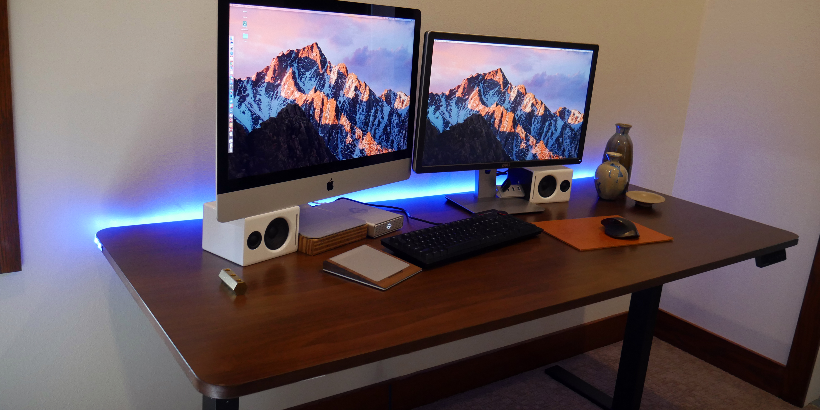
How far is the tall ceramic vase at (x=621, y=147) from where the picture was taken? 2324 mm.
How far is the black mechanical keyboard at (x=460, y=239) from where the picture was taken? 1694 mm.
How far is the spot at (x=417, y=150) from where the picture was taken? 1886 mm.
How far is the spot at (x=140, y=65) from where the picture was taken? 1683 mm.
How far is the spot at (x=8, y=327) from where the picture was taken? 1685 mm.
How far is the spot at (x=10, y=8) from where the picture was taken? 1539 mm.
